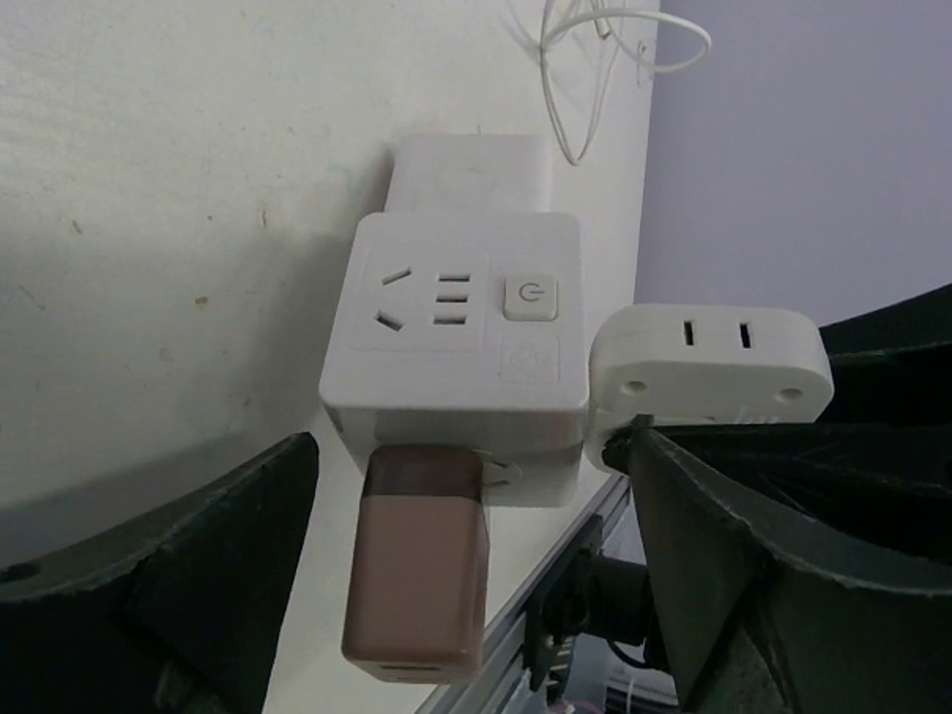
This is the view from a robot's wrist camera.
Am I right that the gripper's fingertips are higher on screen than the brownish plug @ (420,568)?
Yes.
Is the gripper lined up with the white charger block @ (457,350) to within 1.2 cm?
No.
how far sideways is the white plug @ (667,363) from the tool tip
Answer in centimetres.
Right 4.4 cm.
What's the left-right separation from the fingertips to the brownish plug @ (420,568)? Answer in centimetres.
Left 1.0 cm.
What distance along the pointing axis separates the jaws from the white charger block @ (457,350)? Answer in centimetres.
0.8 cm.
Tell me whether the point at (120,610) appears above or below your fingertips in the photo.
Below.
